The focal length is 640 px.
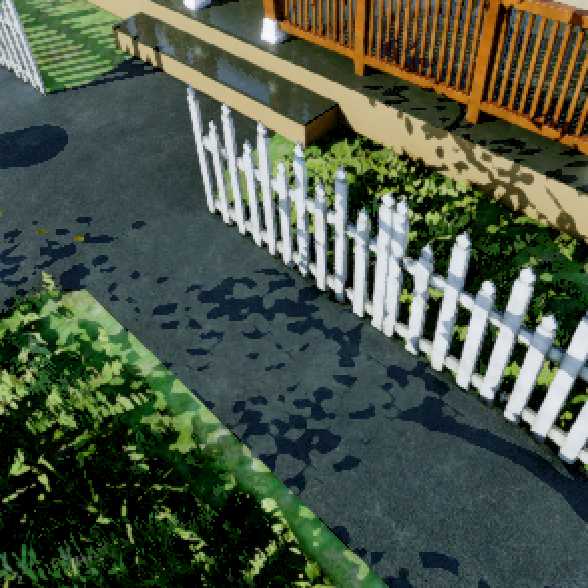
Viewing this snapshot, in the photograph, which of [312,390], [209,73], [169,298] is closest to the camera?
[312,390]

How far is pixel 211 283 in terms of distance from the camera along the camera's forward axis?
476cm

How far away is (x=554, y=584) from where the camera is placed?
10.7 ft

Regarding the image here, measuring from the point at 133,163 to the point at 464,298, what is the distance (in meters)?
3.48

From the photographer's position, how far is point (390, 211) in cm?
363

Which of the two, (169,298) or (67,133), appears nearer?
(169,298)

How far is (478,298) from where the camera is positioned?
138 inches

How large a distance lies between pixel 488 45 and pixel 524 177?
92 centimetres

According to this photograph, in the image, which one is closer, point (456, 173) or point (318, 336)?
point (318, 336)

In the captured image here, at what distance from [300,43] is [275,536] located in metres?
4.45

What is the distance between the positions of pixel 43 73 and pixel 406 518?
20.3 feet

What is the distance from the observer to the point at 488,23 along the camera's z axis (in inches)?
178

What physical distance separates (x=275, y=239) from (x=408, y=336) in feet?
4.07

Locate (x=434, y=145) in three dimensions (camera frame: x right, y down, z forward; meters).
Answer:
(1.03, -1.12, 5.20)

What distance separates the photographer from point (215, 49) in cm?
652

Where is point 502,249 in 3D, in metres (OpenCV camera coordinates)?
(1.42, -0.29, 4.77)

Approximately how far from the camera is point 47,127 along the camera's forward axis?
20.8 ft

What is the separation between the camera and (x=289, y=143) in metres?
5.79

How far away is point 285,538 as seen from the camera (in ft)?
11.1

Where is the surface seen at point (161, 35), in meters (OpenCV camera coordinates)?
(-1.44, -2.71, 6.82)

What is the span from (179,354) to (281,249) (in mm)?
1111

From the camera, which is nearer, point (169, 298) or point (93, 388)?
point (93, 388)

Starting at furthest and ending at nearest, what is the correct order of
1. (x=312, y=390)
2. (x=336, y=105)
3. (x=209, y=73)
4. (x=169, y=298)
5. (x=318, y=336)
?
(x=209, y=73) → (x=336, y=105) → (x=169, y=298) → (x=318, y=336) → (x=312, y=390)
